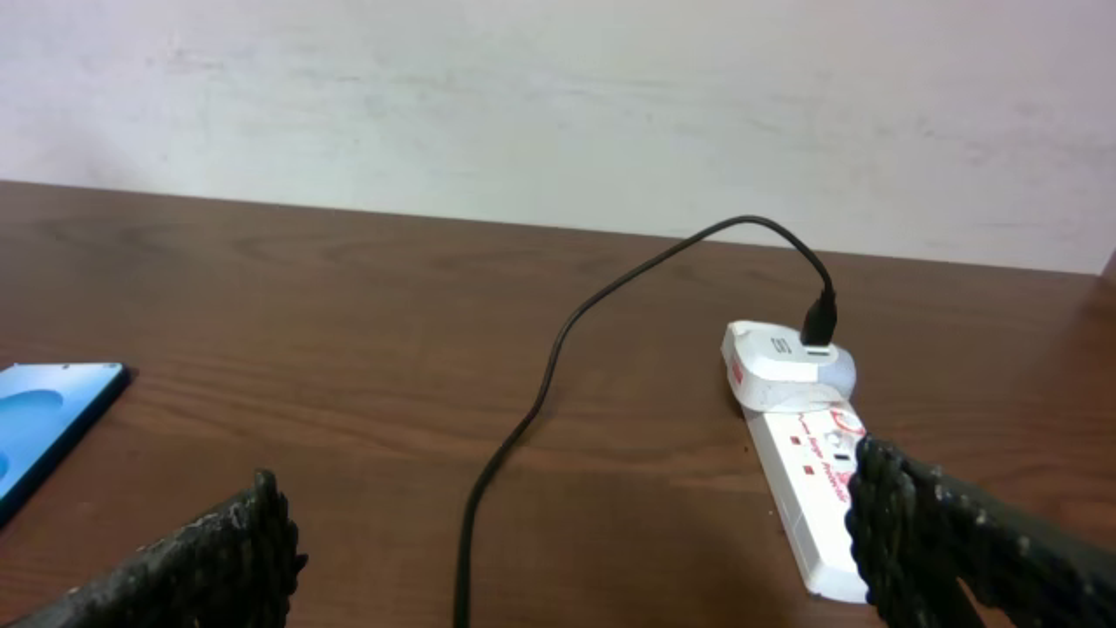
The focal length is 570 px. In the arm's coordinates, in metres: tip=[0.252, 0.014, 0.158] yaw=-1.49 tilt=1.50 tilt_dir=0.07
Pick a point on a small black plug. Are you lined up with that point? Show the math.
Small black plug: pixel (820, 323)
Spot straight below the gripper: below the image
Offset right in the image: about 0.166 m
Offset up in the image: about 0.224 m
Image right, in the arm's axes = (cos(yaw), sin(yaw)) = (cos(-1.49), sin(-1.49)) = (0.081, -0.997)
Image up, in the arm's axes = (-sin(yaw), cos(yaw)) = (0.997, 0.081)
Move = offset right * image right + offset up * image up = 0.166 * (0.081, -0.997) + 0.224 * (0.997, 0.081) = (0.237, -0.147) m
Target = tip + move = (0.252, 0.014) + (0.237, -0.147) = (0.489, -0.133) m
Length of the move = sqrt(0.237^2 + (-0.147)^2) = 0.279 m
Lined up (within 0.02 m)? 0.279 >= 0.02, so no
